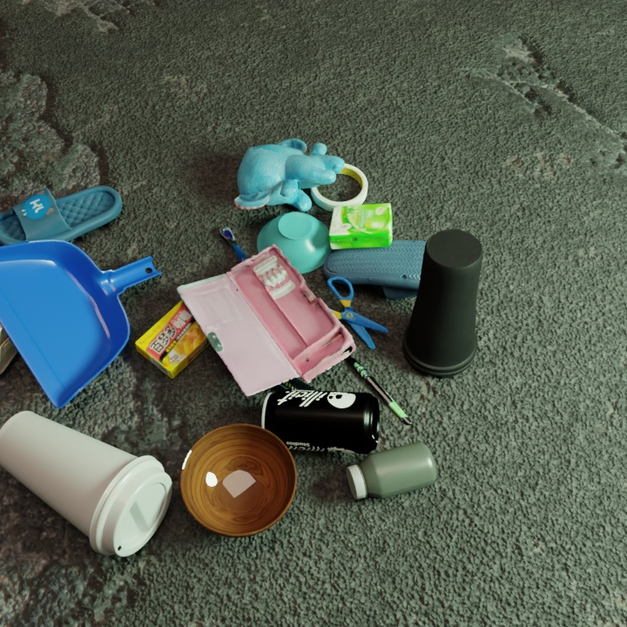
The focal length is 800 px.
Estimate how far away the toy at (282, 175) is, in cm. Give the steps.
Endpoints: (238, 170), (341, 170)
Actual size ≈ 16.6 cm
Size in the image = 341 − 238 = 103 px
Distance = focal length × actual size ÷ size in the image = 800 × 16.6 ÷ 103 = 128.9 cm
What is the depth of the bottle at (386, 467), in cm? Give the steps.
Endpoints: (348, 484), (435, 460)
Actual size ≈ 11.8 cm
Size in the image = √((435 − 348)² + (484 − 460)²) = 90 px
Distance = focal length × actual size ÷ size in the image = 800 × 11.8 ÷ 90 = 104.9 cm
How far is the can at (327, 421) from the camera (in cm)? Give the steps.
Endpoints: (261, 418), (378, 424)
Actual size ≈ 15.7 cm
Size in the image = √((378 − 261)² + (424 − 418)²) = 117 px
Distance = focal length × actual size ÷ size in the image = 800 × 15.7 ÷ 117 = 107.4 cm
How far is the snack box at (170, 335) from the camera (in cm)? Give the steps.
Endpoints: (143, 356), (191, 313)
Actual size ≈ 9.6 cm
Size in the image = √((191 − 143)² + (356 − 313)²) = 64 px
Distance = focal length × actual size ÷ size in the image = 800 × 9.6 ÷ 64 = 120.0 cm
